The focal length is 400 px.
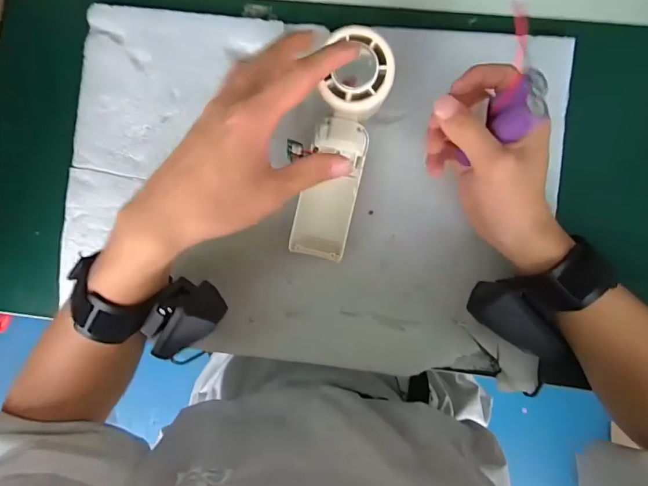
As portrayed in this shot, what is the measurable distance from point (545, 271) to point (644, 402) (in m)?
0.121

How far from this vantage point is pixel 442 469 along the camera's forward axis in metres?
0.297

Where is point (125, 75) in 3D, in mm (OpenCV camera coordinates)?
(-169, -142, 341)

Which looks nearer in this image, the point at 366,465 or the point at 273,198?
the point at 273,198

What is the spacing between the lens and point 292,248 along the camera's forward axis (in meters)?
0.318

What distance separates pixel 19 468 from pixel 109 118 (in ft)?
0.863

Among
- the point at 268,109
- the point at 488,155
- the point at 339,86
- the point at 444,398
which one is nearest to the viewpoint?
the point at 268,109

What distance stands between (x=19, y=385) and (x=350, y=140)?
29.6 cm

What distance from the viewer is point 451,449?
322 mm

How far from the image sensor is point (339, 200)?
31.2 centimetres

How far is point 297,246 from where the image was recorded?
31.8 centimetres

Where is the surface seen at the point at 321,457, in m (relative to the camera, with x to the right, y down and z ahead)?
(-0.001, 0.149, 0.279)

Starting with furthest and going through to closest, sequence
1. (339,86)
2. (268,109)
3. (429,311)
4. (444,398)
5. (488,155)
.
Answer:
(444,398) > (429,311) > (339,86) > (488,155) > (268,109)

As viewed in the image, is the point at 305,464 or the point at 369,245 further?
the point at 369,245

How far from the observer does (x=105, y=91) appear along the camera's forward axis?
343 millimetres

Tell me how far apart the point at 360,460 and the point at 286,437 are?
5.9 centimetres

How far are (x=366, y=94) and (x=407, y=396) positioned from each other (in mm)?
311

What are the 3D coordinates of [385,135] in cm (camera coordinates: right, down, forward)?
(5.0, -8.7, 32.6)

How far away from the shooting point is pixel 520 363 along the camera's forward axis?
32.3 centimetres

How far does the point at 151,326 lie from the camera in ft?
0.925

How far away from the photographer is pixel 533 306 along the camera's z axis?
0.286 metres

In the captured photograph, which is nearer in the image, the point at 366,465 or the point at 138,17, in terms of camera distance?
the point at 366,465

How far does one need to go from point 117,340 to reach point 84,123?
0.198 meters
